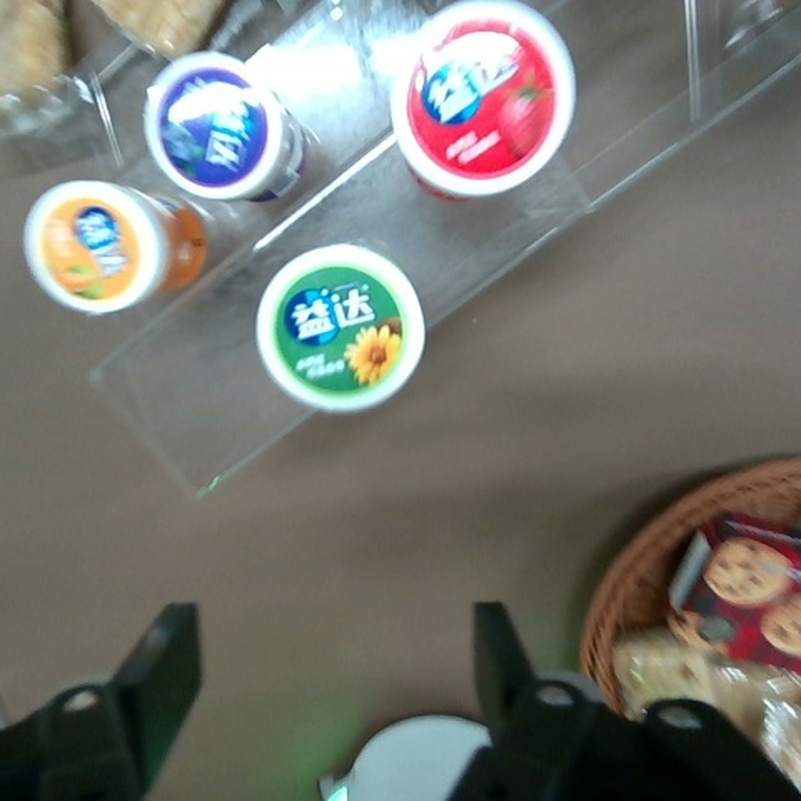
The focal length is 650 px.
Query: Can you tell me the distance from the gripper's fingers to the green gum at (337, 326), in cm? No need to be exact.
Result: 10
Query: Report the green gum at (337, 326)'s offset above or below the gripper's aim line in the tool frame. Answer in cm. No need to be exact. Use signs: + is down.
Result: -7
